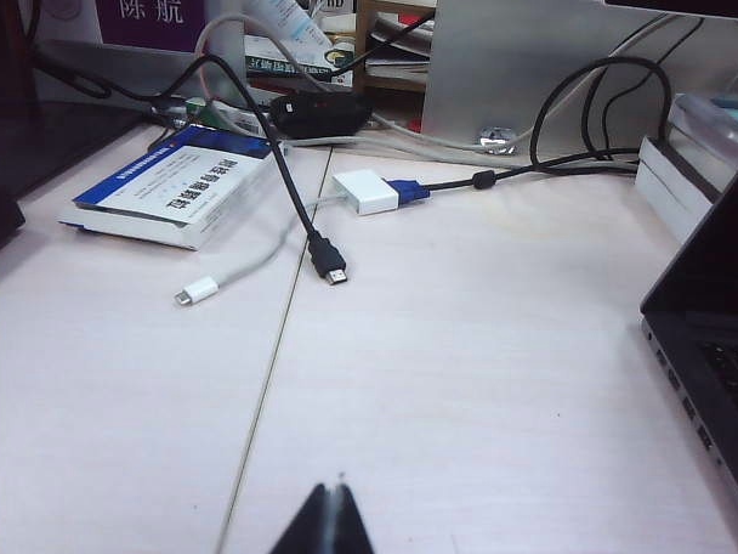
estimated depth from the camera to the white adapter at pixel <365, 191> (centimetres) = 48.5
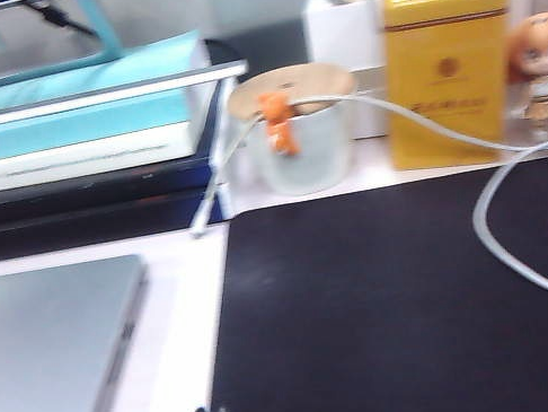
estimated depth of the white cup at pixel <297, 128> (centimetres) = 37.8
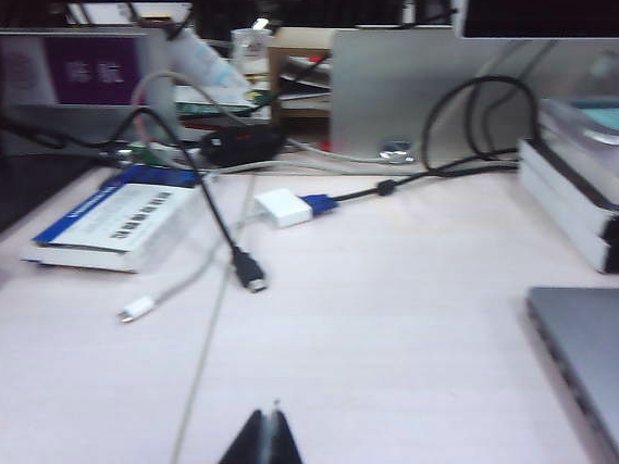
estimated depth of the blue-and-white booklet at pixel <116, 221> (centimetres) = 46.3
